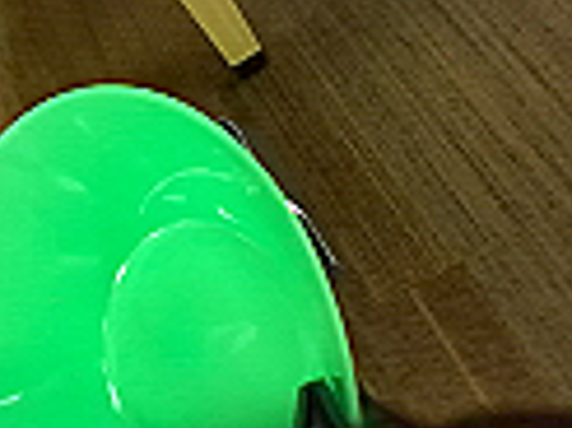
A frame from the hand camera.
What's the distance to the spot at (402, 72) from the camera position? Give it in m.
0.882 metres.
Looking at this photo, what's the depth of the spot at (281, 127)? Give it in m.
0.950 metres.
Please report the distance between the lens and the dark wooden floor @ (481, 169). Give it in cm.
82.3 centimetres.
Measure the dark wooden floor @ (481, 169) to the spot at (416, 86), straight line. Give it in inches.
8.4 inches.
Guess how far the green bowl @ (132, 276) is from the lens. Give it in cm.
19.6 centimetres.
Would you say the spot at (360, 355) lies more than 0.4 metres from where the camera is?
Yes.
